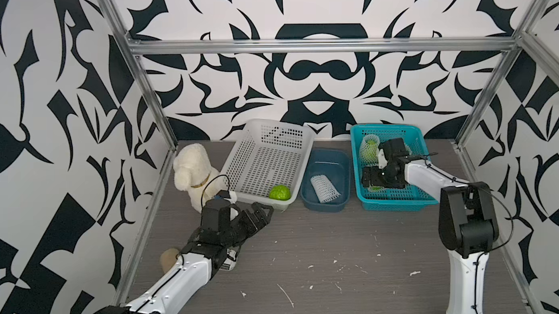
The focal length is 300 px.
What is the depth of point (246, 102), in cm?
112.8
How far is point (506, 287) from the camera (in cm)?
89.6
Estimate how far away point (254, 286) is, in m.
0.875
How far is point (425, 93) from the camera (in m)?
1.115
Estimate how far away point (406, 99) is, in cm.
114.0
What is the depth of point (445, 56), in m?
0.997
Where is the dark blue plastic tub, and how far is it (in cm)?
(335, 164), 115.3 cm
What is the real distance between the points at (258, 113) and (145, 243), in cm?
59.3
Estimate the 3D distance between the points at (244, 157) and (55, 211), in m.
0.572
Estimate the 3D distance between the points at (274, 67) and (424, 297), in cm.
84.9
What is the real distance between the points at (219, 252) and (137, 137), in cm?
62.5
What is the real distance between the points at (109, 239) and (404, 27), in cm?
108.2
